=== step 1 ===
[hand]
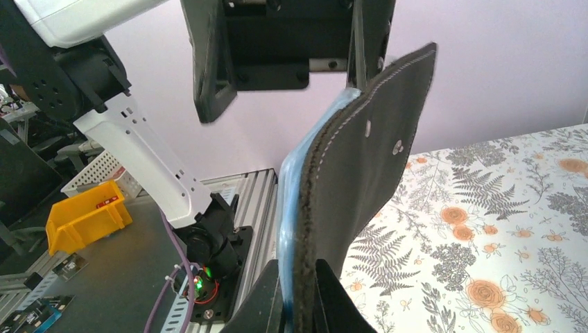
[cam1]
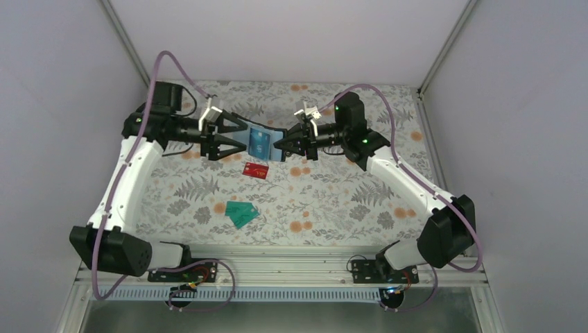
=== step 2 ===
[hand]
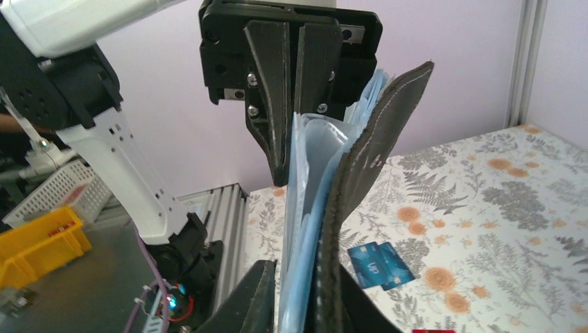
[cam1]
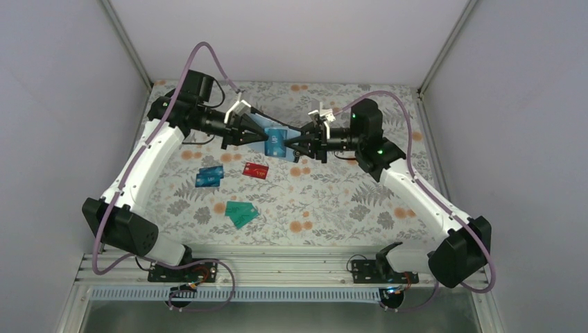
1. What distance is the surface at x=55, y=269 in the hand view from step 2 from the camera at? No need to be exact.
approx. 67 cm
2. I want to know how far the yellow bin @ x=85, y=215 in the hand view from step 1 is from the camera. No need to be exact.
approx. 68 cm
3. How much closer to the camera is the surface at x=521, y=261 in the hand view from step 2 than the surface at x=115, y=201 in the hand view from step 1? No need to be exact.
28 cm
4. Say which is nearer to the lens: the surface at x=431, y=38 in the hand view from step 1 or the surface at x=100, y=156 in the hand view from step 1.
the surface at x=431, y=38 in the hand view from step 1
